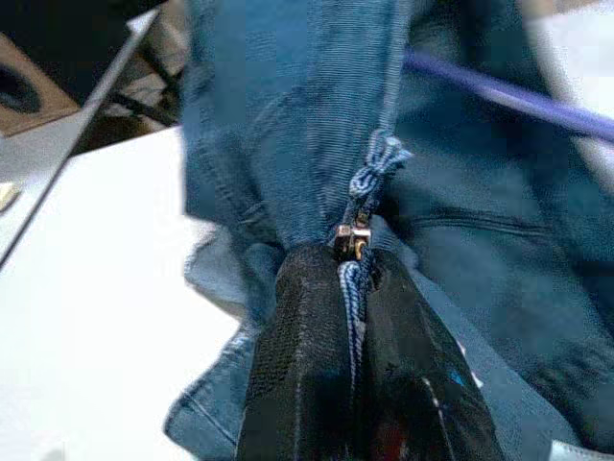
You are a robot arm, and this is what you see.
1. What's the range from the camera to the spot at (356, 56), in cm?
Roughly 11.2 cm from the viewpoint.
2. What's the range from the camera to the spot at (388, 170), in cm?
Roughly 9.6 cm from the viewpoint.
3. What's the range from the camera to the spot at (294, 226), in cm?
Roughly 10.5 cm from the viewpoint.
4. What's the range from the camera to the spot at (382, 344), in cm?
Roughly 6.1 cm from the viewpoint.
5. What's the range from the camera to the spot at (357, 52), in cm?
Roughly 11.3 cm from the viewpoint.
